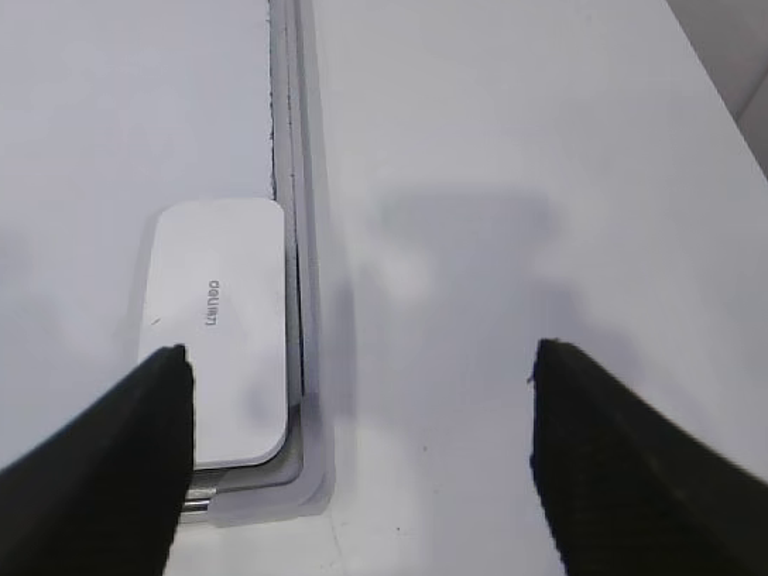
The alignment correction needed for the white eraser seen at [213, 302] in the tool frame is 0.061m to the left and 0.075m down.
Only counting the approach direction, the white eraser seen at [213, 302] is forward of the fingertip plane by 0.164m.
